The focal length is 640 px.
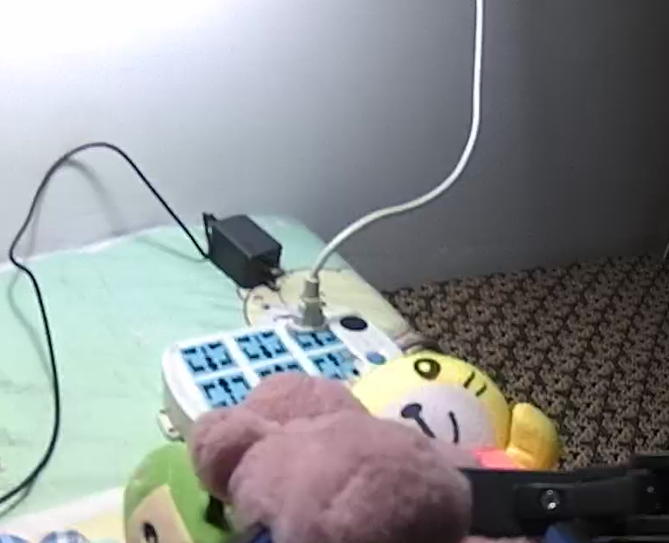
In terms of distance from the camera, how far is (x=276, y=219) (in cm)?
69.7

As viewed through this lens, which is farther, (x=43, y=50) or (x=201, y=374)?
(x=43, y=50)

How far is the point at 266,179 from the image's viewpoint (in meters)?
0.692

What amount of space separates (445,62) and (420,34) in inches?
2.17

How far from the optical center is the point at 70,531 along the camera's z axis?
311 millimetres

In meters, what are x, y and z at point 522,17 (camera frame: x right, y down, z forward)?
(0.226, -0.333, 0.752)

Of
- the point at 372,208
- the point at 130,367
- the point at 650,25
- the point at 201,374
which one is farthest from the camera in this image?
the point at 650,25

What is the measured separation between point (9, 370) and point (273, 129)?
0.363m

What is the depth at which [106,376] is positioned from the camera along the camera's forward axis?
1.465ft

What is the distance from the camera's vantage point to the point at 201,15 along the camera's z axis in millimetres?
566

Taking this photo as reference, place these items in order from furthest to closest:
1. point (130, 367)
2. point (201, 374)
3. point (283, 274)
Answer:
point (283, 274), point (130, 367), point (201, 374)

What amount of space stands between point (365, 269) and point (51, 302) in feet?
1.397

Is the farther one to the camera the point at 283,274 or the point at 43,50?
the point at 283,274

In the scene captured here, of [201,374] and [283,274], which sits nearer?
[201,374]

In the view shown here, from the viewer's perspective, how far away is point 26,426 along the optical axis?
391 millimetres

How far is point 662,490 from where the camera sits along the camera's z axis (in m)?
0.115

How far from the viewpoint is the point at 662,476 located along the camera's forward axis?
0.115 metres

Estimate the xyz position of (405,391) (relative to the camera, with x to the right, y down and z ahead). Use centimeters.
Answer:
(4.0, 6.7, 35.5)

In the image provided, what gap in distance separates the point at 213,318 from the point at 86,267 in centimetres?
14.8

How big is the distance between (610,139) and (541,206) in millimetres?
175

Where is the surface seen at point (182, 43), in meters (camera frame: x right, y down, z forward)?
(-0.147, -0.218, 0.570)

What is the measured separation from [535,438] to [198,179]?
445 mm

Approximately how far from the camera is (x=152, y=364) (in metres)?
0.466
